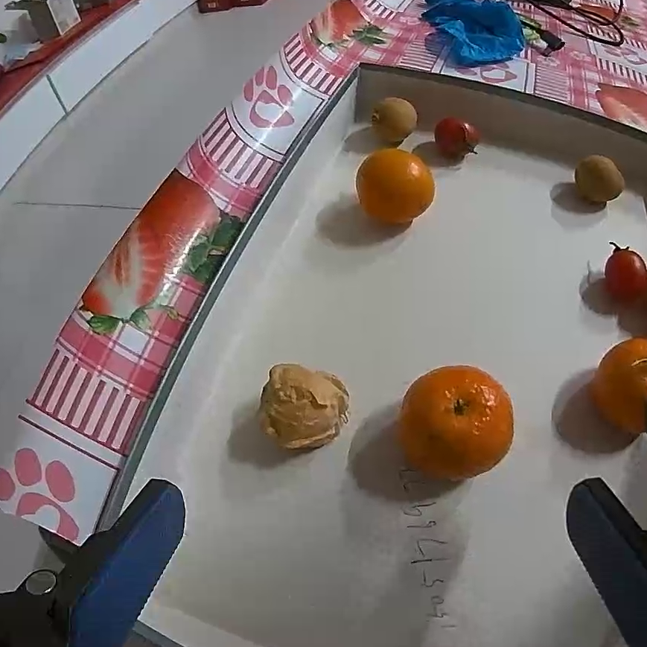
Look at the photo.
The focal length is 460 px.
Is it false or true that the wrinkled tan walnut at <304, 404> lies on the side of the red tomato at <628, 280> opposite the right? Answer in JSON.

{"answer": "true"}

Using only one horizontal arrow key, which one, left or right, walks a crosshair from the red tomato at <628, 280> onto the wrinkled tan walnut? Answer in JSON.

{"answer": "left"}

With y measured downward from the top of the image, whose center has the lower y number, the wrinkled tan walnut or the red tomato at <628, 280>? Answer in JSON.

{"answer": "the red tomato"}

